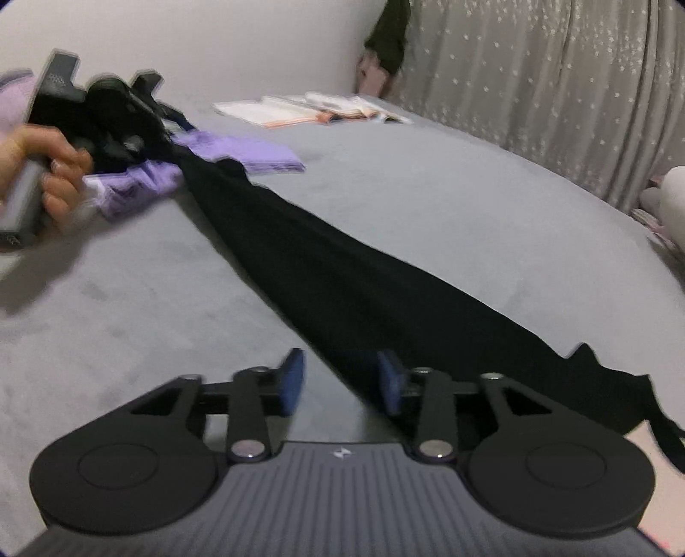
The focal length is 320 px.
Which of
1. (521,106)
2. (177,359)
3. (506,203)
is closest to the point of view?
(177,359)

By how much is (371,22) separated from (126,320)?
97.45 inches

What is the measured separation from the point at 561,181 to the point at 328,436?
111.3cm

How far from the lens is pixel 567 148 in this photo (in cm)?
154.6

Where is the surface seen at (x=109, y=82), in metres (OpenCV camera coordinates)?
(-0.191, -0.159, 0.168)

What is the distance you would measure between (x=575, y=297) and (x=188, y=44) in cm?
165.8

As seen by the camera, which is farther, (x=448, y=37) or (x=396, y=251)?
(x=448, y=37)

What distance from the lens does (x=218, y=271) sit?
225 mm

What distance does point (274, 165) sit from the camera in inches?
16.58

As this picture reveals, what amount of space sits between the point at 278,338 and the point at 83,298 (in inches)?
5.97

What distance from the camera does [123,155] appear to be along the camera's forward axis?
242mm

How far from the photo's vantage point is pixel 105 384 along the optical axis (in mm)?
132

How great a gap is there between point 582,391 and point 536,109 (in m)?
2.096

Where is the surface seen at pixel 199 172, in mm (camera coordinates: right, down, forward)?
(-146, -107, 288)

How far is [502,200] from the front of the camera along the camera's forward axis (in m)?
0.495

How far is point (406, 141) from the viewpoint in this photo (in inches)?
29.01

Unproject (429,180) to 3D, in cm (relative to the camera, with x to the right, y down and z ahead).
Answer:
(14.0, -16.1, 49.4)

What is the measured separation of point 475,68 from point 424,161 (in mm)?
1773

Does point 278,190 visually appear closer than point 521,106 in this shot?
Yes

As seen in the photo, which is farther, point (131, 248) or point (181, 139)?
point (181, 139)

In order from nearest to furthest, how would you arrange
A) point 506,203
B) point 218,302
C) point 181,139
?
point 218,302
point 181,139
point 506,203

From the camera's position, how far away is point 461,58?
171.4cm

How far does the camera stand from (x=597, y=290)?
0.309m
